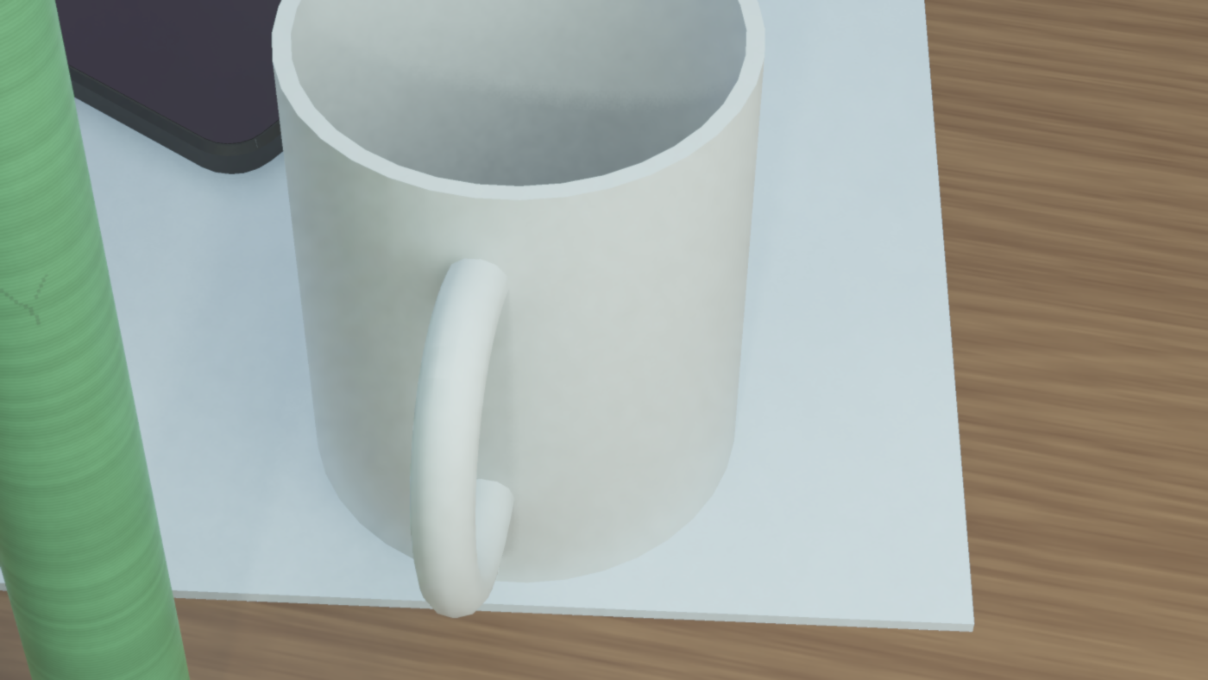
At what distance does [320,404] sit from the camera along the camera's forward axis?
1.377 ft

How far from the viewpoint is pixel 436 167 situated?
17.47 inches

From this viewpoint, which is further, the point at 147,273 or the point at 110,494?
the point at 147,273

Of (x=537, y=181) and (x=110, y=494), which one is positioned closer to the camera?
(x=110, y=494)

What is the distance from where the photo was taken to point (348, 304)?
38.4 cm

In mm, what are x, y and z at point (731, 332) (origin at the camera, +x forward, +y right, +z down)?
(407, 22, -1)

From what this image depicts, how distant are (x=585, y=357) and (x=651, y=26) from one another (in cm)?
7.0

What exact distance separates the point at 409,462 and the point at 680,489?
50 mm

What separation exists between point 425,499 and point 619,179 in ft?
0.18

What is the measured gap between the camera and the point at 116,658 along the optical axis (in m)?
0.36

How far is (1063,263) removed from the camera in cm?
48.0

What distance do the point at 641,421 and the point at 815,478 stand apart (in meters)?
0.05

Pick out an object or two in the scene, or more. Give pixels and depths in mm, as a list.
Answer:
- mug (524, 265): 361 mm

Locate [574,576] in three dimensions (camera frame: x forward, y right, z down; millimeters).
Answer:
(420, -5, 42)

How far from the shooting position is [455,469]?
13.70 inches

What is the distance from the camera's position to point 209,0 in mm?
519

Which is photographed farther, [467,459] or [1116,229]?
[1116,229]

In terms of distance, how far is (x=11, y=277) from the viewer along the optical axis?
11.68 inches
